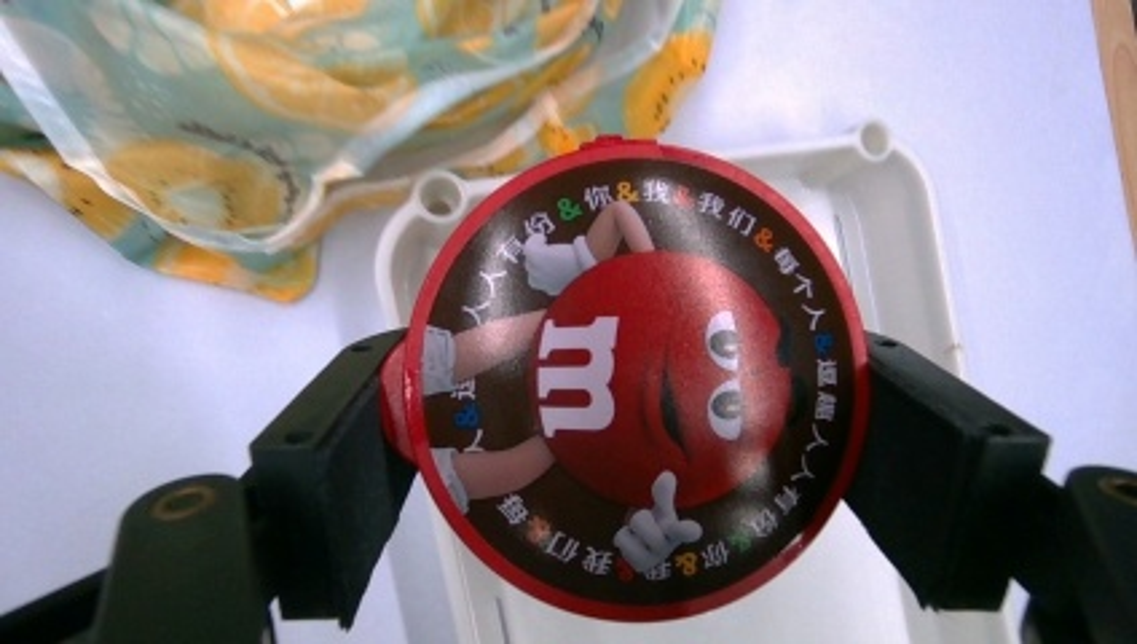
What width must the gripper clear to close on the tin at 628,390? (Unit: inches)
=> About 2.5 inches.
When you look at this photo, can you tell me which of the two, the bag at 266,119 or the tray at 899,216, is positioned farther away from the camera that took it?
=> The tray.
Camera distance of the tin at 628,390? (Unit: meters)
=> About 0.078 meters.
